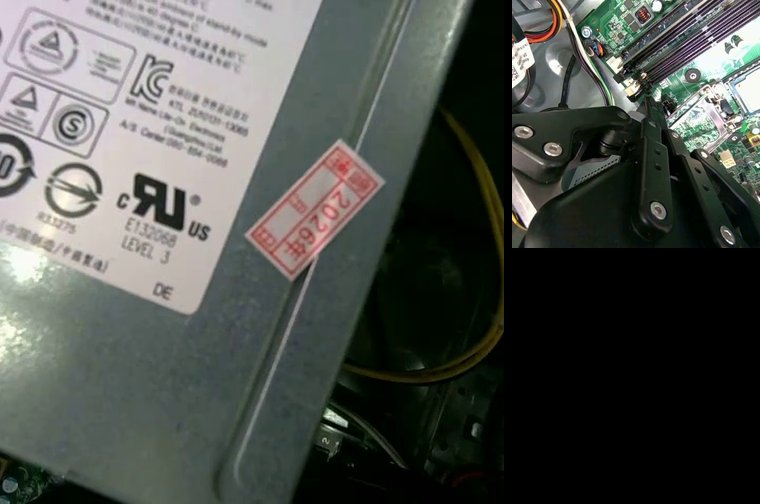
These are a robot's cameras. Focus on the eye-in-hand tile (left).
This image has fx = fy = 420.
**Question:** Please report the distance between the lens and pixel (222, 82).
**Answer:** 4.6 centimetres

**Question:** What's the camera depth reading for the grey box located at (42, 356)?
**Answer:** 4.0 centimetres

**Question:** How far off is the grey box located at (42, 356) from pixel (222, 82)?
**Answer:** 3.5 centimetres

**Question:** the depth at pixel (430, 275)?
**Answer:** 20.9 centimetres

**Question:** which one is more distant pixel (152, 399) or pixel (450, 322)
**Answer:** Pixel (450, 322)

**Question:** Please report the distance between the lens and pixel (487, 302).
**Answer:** 20.4 centimetres

